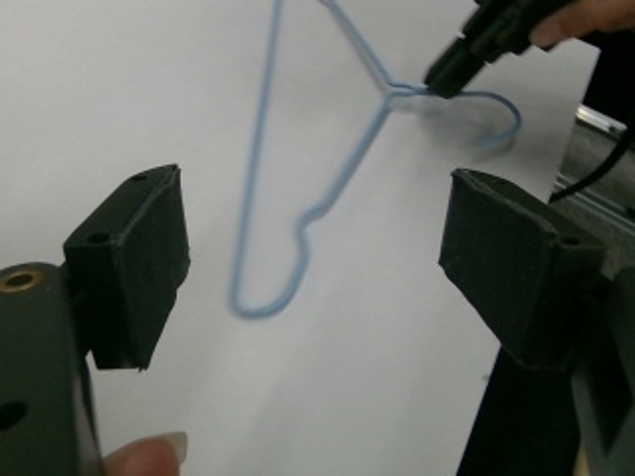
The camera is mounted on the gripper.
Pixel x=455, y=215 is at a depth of 0.111 m.
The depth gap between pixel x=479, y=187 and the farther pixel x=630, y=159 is 1.331 m.
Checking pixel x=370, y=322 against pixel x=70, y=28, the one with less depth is pixel x=370, y=322.
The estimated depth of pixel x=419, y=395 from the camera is 0.233 m.
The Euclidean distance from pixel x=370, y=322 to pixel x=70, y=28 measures 0.315 m.
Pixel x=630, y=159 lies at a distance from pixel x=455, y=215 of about 1.653 m.
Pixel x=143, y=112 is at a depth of 0.293 m.
